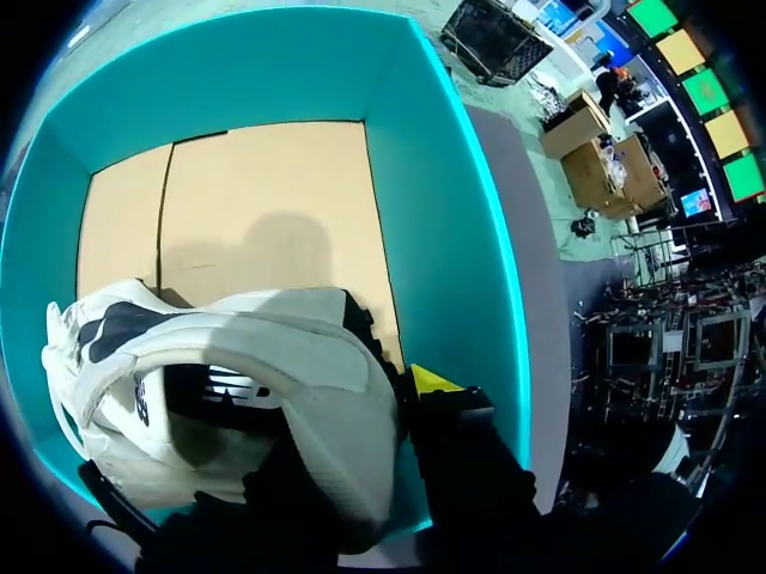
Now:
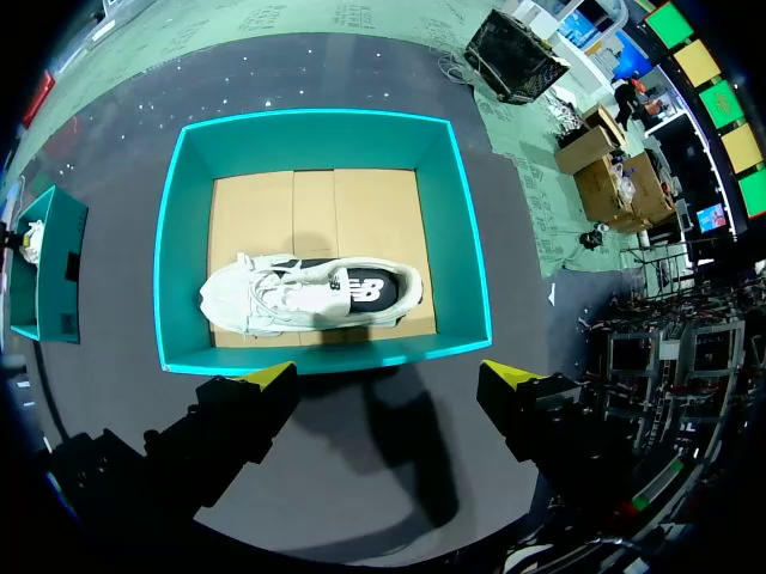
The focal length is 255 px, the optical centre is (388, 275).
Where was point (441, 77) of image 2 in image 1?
hidden
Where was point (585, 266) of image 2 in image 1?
[578, 255]
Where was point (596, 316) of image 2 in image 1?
[591, 308]
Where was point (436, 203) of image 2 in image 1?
[399, 162]
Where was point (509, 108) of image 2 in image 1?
[489, 90]
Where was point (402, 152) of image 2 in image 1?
[337, 84]
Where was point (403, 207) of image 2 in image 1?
[343, 179]
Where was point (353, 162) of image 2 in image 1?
[257, 112]
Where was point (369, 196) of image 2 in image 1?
[281, 165]
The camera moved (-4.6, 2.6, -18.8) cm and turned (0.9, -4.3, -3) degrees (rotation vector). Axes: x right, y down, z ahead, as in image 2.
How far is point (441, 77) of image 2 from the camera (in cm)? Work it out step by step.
Match in image 1: hidden, so can't triangulate
Depth by eye ≈ 153.8 cm
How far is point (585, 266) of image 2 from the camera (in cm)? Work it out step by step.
Match in image 1: (578, 255)
Lens distortion: too large to triangulate
Depth by eye ≈ 161.3 cm
